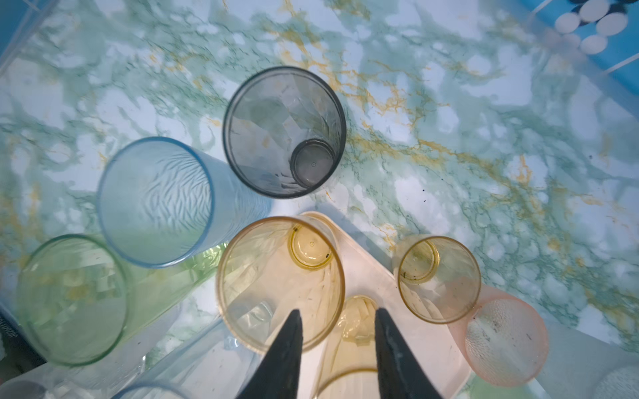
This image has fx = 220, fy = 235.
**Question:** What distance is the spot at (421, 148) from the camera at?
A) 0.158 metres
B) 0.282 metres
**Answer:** B

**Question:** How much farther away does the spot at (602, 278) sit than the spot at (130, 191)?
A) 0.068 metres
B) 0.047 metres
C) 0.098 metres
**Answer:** C

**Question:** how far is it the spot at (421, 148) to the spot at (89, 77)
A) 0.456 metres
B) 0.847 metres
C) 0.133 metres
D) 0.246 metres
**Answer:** A

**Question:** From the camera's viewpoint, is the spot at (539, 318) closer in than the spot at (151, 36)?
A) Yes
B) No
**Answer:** A

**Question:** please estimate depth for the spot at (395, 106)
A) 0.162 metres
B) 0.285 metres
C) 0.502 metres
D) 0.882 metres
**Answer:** B

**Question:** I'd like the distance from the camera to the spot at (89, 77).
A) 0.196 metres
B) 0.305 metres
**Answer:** B

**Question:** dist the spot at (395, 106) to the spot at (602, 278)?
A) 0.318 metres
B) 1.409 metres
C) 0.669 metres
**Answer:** A

